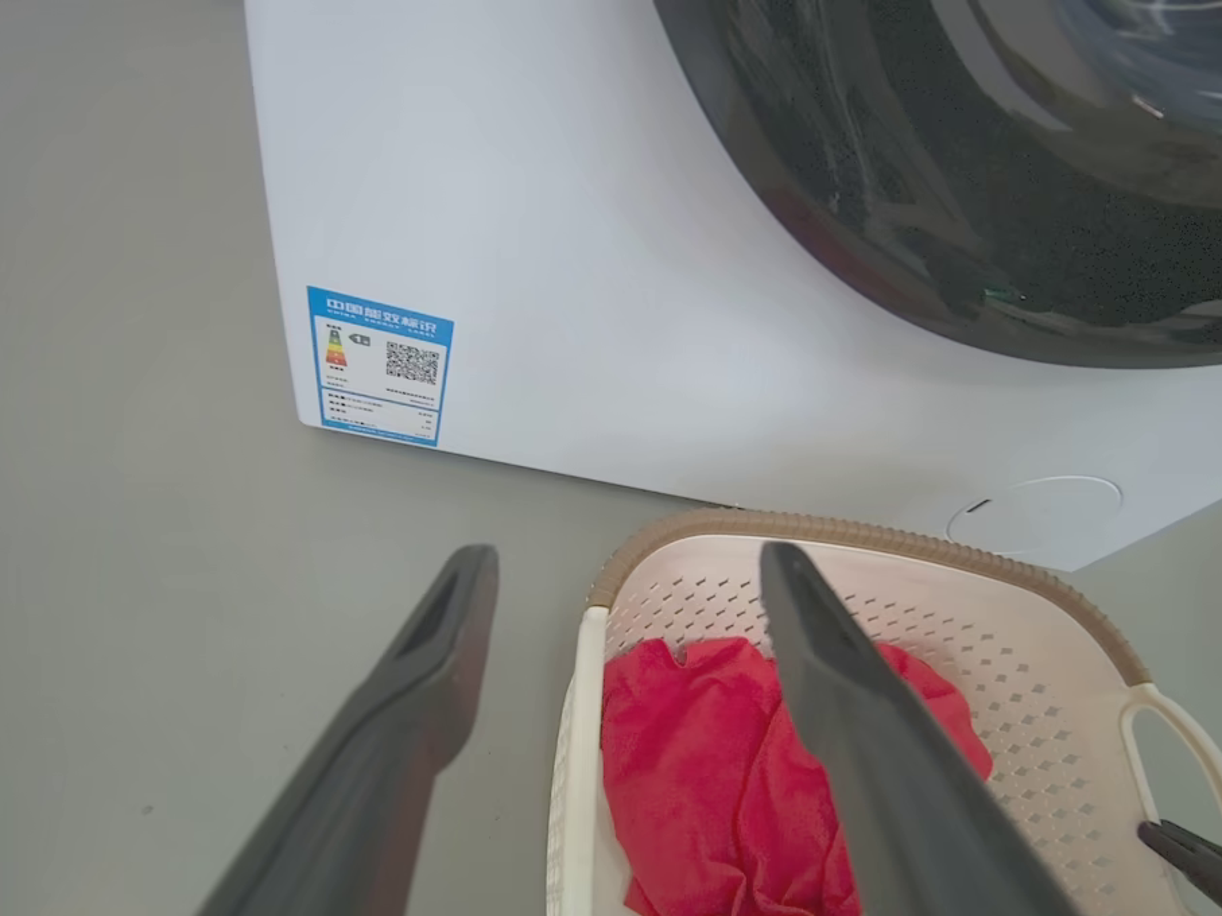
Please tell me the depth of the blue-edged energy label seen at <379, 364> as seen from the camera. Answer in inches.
14.9 in
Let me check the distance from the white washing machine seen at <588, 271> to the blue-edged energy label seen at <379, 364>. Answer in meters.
0.137 m
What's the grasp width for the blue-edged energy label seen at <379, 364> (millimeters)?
74 mm
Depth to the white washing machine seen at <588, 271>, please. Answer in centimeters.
32.9 cm
